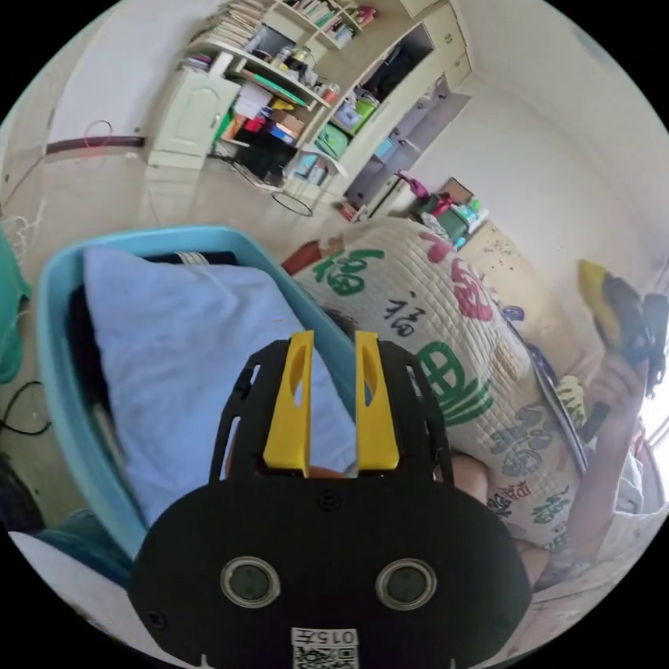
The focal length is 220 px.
What distance is point (246,172) from the camera at, in m? Answer in a sentence.
Answer:
Point (246,172) sits about 1.66 metres away.
What depth does the camera see point (489,217) at, in m? Answer in a sentence.
Answer:
It's 1.99 metres away.
Find the distance between point (258,153) and the camera. (Unit: m) Tell me briefly.
Answer:
Maybe 1.56 metres.
Let me know the depth of point (407,192). (Unit: m) Answer in a sentence.
Answer:
Its depth is about 2.04 metres.
Depth of point (288,138) from the viewer, in m? Answer in a sentence.
Answer:
It's about 1.44 metres away.
What's the depth to point (411,430), in m? Answer in a sentence.
Answer:
I'd say 0.07 metres.
